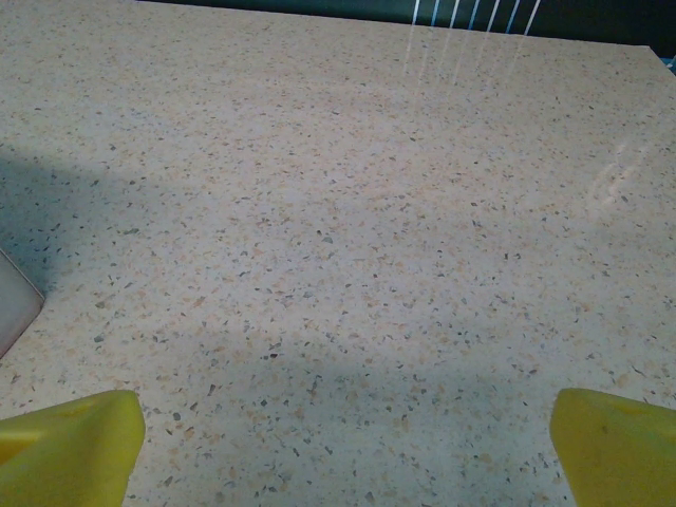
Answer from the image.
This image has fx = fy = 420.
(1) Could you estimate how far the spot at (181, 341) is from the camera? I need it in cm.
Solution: Roughly 17.6 centimetres from the viewpoint.
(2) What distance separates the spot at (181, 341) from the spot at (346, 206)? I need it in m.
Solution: Roughly 0.112 metres in a straight line.
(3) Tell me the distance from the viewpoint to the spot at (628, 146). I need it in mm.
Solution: About 291 millimetres from the camera.
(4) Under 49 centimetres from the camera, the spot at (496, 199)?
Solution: yes
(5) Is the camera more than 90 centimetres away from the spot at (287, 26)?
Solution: no
